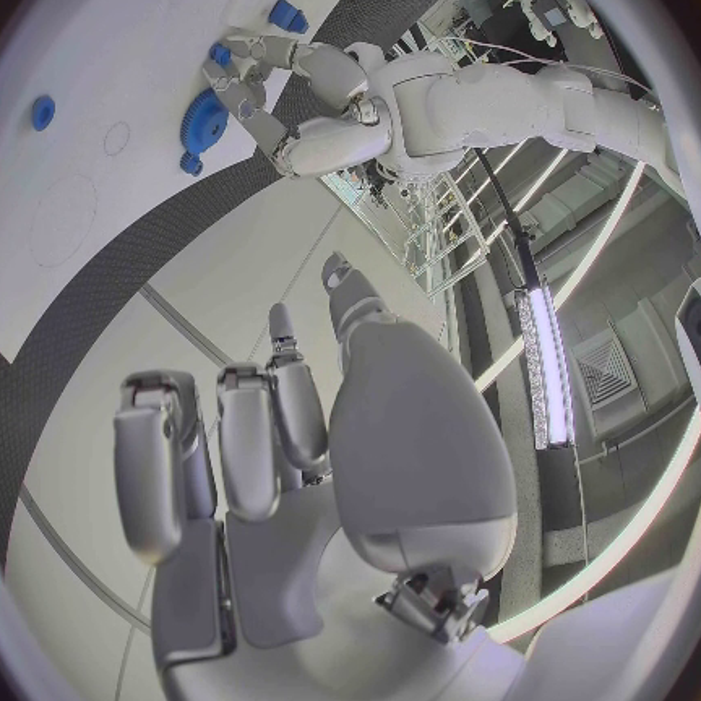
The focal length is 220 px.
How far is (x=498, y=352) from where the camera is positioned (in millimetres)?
1929

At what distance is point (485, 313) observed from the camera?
218.5 centimetres

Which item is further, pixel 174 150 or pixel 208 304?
pixel 208 304

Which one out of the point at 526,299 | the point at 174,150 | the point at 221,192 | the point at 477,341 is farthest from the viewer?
the point at 477,341

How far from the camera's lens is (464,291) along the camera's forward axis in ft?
8.315

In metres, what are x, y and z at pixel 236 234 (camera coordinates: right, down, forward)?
(-0.531, -0.439, 0.882)

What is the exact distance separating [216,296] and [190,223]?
0.729 meters

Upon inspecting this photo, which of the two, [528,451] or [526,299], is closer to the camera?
[526,299]

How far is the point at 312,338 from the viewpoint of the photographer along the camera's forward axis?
105.9 centimetres

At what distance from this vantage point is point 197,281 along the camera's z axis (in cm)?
84.9

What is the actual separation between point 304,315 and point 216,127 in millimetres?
886

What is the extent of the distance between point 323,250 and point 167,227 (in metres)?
0.850

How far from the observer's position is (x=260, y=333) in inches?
39.08

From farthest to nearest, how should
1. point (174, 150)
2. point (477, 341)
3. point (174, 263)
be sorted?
1. point (477, 341)
2. point (174, 263)
3. point (174, 150)

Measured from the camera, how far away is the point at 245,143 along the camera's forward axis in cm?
25.4

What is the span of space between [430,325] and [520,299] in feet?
2.496

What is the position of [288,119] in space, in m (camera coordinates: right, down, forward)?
(-0.110, -0.344, 0.307)

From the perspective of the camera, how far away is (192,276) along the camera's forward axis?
83.6cm

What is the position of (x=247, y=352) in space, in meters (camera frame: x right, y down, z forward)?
(-0.497, 0.009, 0.982)

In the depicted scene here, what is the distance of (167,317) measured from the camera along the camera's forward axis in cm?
80.2

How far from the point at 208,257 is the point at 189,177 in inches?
32.50

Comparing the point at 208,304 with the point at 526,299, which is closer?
the point at 526,299

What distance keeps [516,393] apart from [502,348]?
412 mm
